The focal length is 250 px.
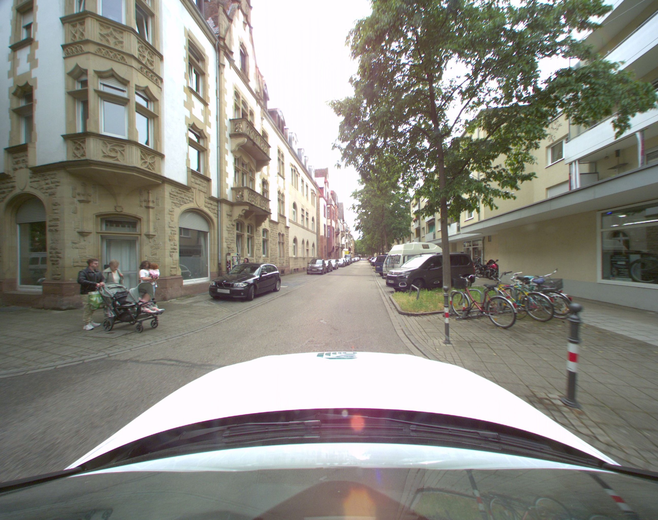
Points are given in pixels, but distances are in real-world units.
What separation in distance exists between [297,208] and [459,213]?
19.6m

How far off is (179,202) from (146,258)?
8.28ft

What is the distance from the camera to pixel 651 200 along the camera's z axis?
6.53 meters

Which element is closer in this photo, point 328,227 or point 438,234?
point 438,234

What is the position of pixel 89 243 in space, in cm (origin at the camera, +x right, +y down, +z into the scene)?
(-803, -48, 811)

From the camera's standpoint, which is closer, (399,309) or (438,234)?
(399,309)

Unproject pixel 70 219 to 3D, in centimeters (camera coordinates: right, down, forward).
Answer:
(-839, -122, 785)

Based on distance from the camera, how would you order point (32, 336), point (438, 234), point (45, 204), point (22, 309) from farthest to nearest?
point (438, 234), point (45, 204), point (22, 309), point (32, 336)

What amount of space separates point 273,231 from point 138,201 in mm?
11434

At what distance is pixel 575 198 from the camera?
7.11 metres

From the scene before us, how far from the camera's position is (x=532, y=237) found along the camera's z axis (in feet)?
36.6

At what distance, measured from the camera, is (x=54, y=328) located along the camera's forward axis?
19.4ft

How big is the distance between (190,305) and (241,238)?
682 centimetres

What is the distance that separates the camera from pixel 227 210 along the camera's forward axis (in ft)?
42.5

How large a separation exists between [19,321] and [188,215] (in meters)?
5.85

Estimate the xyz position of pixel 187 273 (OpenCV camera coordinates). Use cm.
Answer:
(-650, 67, 1100)

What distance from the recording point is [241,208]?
13317 mm

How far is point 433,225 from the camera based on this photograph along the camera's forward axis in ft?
114

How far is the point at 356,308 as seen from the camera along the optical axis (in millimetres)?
7906

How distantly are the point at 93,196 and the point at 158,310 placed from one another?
543 cm

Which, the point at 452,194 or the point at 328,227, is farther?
the point at 328,227

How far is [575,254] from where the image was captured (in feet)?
29.3

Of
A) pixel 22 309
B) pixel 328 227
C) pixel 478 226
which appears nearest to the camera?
pixel 22 309
